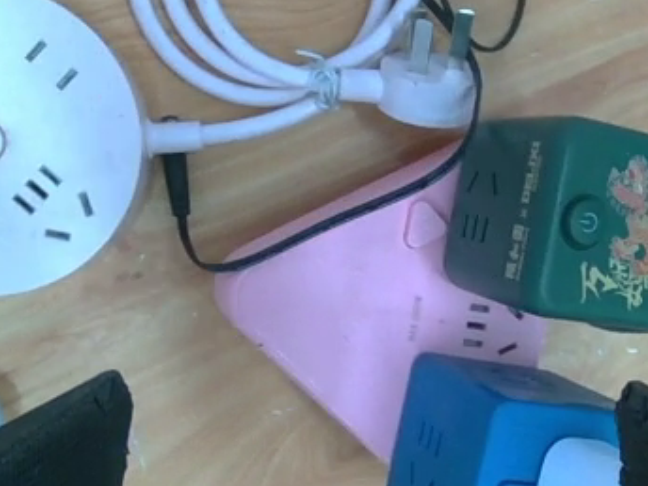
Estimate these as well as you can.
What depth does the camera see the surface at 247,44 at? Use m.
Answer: 0.285 m.
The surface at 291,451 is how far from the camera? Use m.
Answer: 0.314 m.
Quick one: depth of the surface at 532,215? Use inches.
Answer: 8.8 in or so.
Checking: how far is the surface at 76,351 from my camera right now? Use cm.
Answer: Looks like 30.3 cm.
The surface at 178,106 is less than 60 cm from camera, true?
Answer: yes
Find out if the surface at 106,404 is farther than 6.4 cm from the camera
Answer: yes
